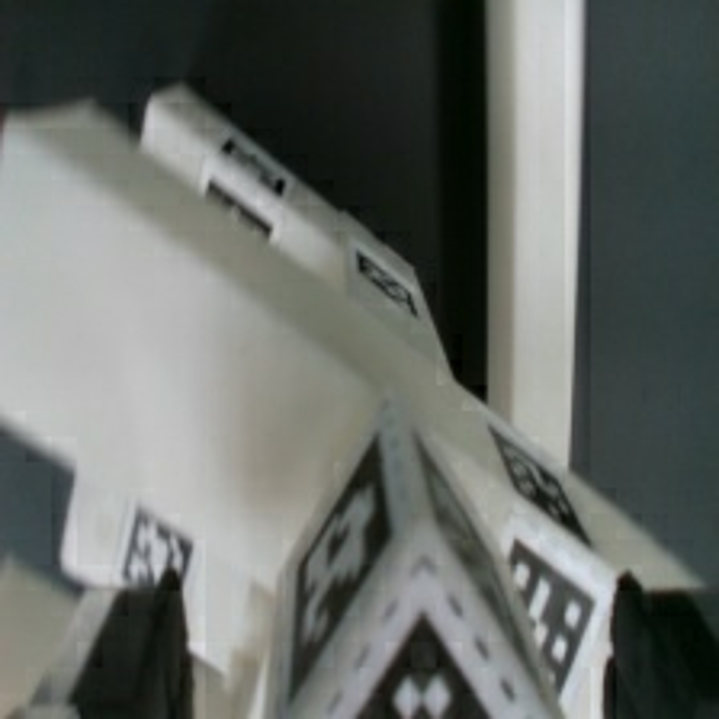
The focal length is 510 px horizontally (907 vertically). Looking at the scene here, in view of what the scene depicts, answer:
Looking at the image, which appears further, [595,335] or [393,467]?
[595,335]

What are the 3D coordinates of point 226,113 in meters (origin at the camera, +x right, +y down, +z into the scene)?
(-0.049, -0.048, 0.180)

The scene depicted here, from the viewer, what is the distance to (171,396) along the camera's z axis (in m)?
0.09

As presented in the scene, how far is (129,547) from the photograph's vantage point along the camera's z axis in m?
0.17

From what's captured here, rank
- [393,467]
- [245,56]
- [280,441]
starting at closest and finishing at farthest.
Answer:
[393,467]
[280,441]
[245,56]

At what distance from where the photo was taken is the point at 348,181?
7.31 inches

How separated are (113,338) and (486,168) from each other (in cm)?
13.8

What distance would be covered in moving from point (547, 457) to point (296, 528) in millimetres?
66

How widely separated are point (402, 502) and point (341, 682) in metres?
0.01

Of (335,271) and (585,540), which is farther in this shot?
(335,271)

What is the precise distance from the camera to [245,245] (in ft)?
0.34

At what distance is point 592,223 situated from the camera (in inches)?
7.60

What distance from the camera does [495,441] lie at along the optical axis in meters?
0.11

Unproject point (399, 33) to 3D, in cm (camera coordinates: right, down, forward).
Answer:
(1.2, -6.3, 17.8)

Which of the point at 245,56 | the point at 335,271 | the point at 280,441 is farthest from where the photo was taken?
the point at 245,56

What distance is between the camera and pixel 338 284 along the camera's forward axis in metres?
0.14

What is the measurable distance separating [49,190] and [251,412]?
39 mm

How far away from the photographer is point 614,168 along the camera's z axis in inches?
7.47

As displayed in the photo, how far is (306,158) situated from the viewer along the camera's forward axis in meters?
0.18

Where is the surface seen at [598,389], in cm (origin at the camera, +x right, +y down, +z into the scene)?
(9.4, 0.8, 20.5)

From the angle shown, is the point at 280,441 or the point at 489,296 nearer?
the point at 280,441

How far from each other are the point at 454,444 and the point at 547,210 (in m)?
0.08

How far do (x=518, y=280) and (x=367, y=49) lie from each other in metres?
0.07
